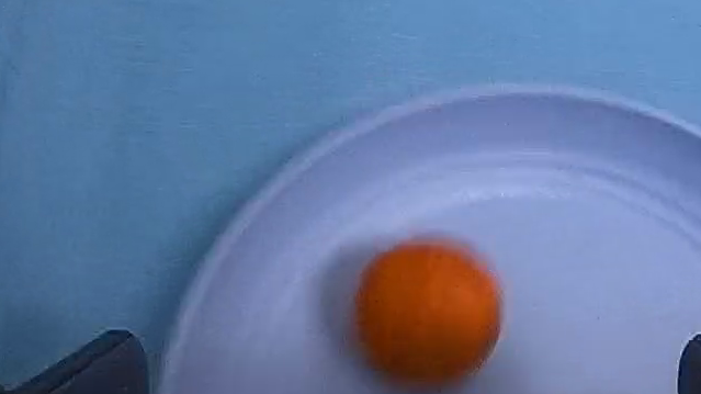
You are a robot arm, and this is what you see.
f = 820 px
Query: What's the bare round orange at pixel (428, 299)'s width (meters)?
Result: 0.036 m
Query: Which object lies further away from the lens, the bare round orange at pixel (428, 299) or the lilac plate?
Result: The lilac plate
